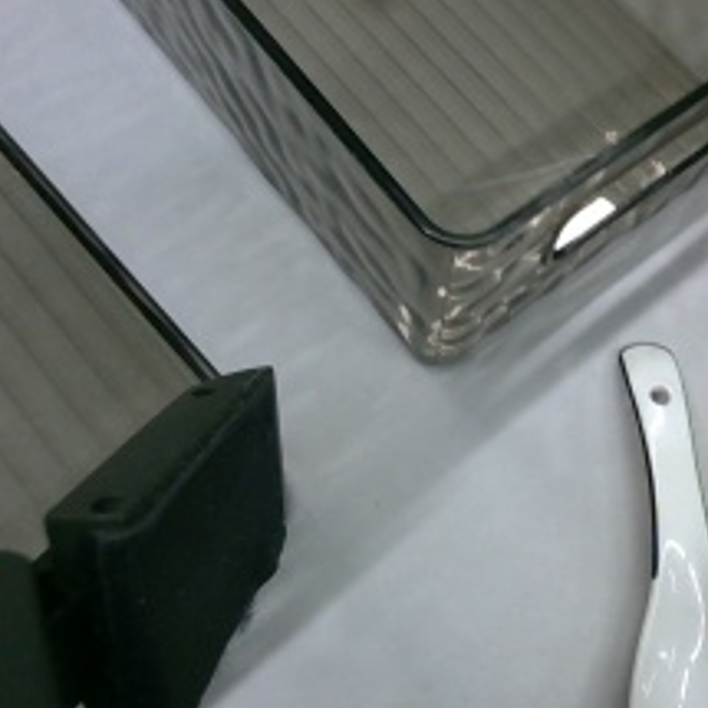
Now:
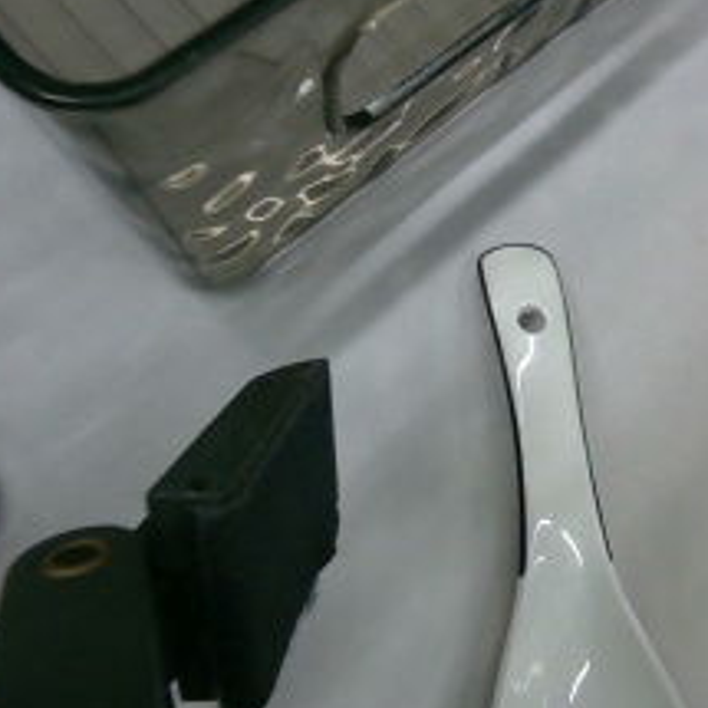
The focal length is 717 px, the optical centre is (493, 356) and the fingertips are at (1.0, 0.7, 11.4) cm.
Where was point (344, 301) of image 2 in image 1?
[523, 378]
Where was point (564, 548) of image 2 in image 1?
[686, 563]
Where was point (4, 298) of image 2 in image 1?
[297, 364]
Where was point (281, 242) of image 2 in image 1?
[485, 334]
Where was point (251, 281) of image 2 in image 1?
[461, 360]
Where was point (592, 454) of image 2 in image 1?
[706, 496]
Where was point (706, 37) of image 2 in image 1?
out of view
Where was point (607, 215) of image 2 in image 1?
out of view
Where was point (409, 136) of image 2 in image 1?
[574, 265]
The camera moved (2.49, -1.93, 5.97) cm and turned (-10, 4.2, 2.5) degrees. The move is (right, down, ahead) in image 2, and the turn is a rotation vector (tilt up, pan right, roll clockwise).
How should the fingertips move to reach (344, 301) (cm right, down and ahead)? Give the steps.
In image 1: (523, 378)
Lens distortion: small
Without the rotation = (523, 378) rotated by (10, -4.2, -2.5) degrees = (469, 252)
Disparity in x = 469 − 344 = 125 px
Pixels from centre = 469 − 493 = -24 px
Depth = (focal length × move right − pixels from centre × move ahead) ÷ disparity = (717 × 2.49 − (-24) × 5.97) ÷ 125 = (1785.33 − (-143.28)) ÷ 125 = 1928.61 ÷ 125 = 15.4 cm
Right of the camera = (x − centre x) × depth ÷ focal length = (344 − 493) × 15.4 ÷ 717 = -3.2 cm
Down from the camera = (y − centre y) × depth ÷ focal length = (301 − 356) × 15.4 ÷ 717 = -1.2 cm
Offset = (right, down, depth) − fingertips = (-3.2, -1.2, 15.4) − (1.0, 0.7, 11.4) = (-4.2, -1.9, 4.0) cm
Between the fingers? no
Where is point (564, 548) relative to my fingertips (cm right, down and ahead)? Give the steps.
In image 1: (686, 563)
Lens distortion: small
Without the rotation = (686, 563) rotated by (10, -4.2, -2.5) degrees = (631, 423)
Disparity in y = 423 − 548 = -125 px
Pixels from centre = 423 − 356 = 67 px
Depth = (focal length × move down − pixels from centre × move ahead) ÷ disparity = (717 × (-1.93) − 67 × 5.97) ÷ (-125) = (-1383.81 − 399.99) ÷ (-125) = -1783.8 ÷ (-125) = 14.3 cm
Right of the camera = (x − centre x) × depth ÷ focal length = (564 − 493) × 14.3 ÷ 717 = 1.4 cm
Down from the camera = (y − centre y) × depth ÷ focal length = (548 − 356) × 14.3 ÷ 717 = 3.8 cm
Offset = (right, down, depth) − fingertips = (1.4, 3.8, 14.3) − (1.0, 0.7, 11.4) = (0.4, 3.1, 2.9) cm
Between the fingers? no
